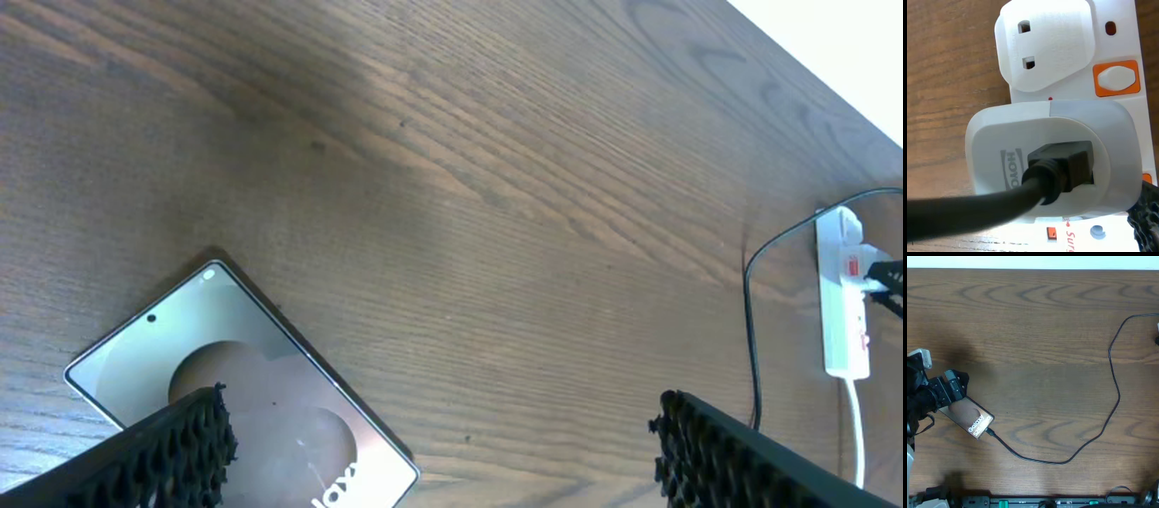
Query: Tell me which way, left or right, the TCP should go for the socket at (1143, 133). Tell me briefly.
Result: Right, that's it.
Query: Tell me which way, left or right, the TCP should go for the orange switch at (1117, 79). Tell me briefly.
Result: Right, that's it.
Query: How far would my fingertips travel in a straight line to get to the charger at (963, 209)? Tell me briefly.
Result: About 7cm straight-line.
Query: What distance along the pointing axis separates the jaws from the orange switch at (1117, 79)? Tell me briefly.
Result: Around 3cm forward.
